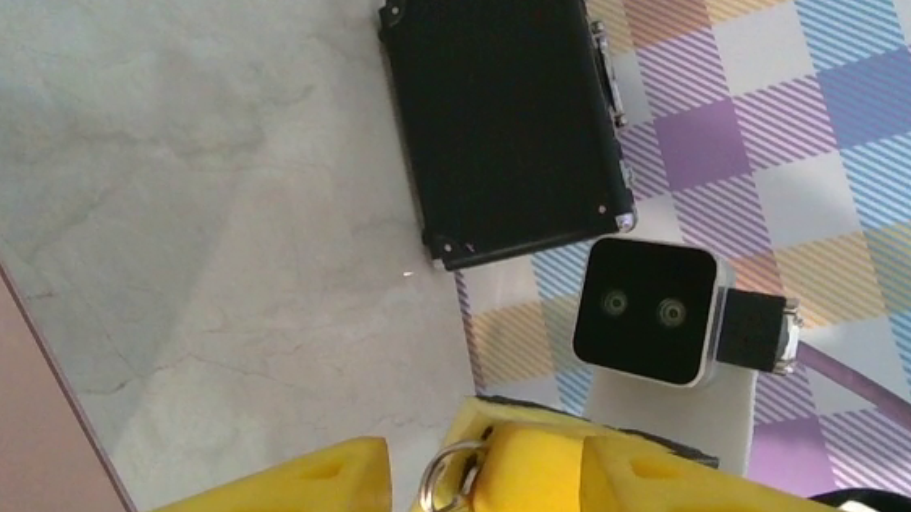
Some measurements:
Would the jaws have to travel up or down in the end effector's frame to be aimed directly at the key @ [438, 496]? Go down.
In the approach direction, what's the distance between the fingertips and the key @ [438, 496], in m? 0.013 meters ahead.
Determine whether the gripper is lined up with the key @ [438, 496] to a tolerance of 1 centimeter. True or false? false
